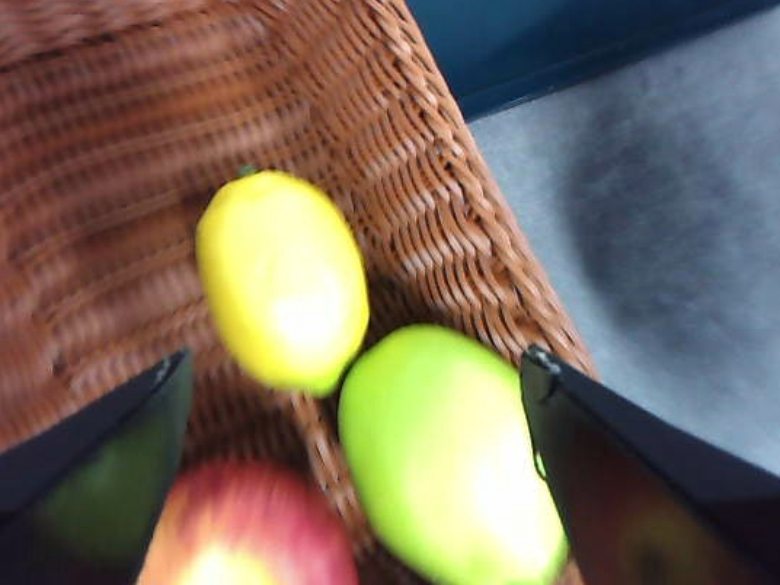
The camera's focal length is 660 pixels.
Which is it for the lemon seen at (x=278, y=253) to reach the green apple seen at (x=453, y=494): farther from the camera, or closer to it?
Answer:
closer
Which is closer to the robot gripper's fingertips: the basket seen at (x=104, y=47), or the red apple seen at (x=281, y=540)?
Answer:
the red apple
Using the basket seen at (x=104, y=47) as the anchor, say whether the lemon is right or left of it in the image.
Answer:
right
